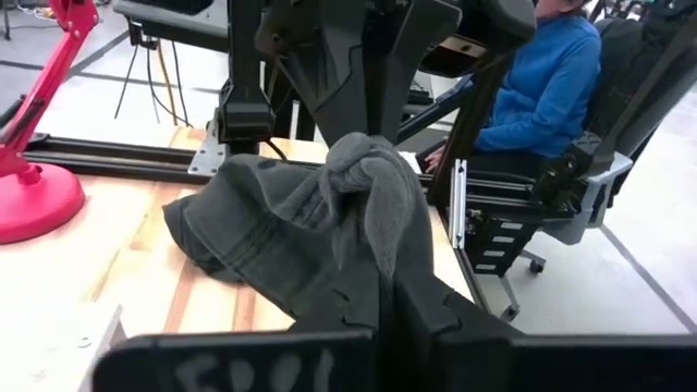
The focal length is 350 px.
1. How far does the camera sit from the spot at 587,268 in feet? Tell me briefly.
From the viewpoint of this photo, the spot at 587,268 is 6.1 feet away.
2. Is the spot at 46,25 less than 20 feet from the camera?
yes
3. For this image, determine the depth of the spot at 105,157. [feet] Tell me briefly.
The range from the camera to the spot at 105,157 is 1.9 feet.
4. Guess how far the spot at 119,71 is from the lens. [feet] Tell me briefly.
Seen from the camera, the spot at 119,71 lies at a depth of 8.5 feet.
